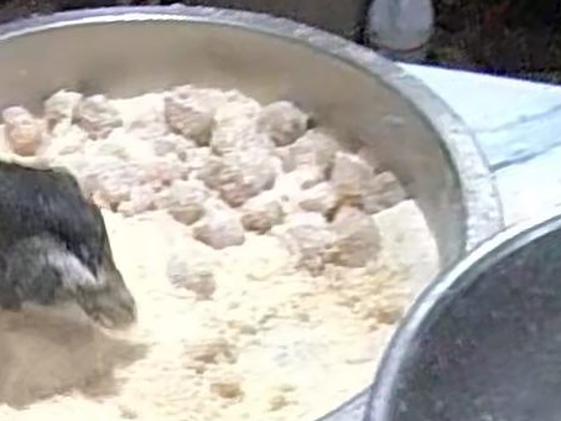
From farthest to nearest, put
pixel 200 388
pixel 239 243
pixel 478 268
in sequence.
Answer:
pixel 239 243 → pixel 200 388 → pixel 478 268

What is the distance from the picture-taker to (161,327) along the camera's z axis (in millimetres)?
438

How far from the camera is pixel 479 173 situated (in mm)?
463

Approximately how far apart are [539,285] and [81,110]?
13.19 inches

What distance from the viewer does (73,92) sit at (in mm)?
596

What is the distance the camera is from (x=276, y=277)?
48.7 centimetres

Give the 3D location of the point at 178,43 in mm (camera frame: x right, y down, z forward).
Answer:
(-71, -113, 592)

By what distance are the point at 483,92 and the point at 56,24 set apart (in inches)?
11.98

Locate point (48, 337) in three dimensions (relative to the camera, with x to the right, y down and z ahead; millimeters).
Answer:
(-118, 65, 425)

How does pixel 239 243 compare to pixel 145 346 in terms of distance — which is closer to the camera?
pixel 145 346

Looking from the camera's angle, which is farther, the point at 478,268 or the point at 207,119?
the point at 207,119

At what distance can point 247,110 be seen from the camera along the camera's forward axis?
59.1cm

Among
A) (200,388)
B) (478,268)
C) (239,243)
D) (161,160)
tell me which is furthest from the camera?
(161,160)

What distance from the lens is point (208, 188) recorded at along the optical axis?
1.690 ft

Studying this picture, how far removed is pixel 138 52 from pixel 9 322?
244 millimetres

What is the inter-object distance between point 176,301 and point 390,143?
0.550ft

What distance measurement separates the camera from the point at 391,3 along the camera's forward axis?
2264 mm

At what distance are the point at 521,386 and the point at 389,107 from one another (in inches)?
8.05

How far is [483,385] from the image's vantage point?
36.4 centimetres

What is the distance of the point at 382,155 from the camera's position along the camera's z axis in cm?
55.3

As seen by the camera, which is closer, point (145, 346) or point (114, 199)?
point (145, 346)

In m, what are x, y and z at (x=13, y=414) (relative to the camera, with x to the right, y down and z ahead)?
(-0.118, 0.090, 0.364)
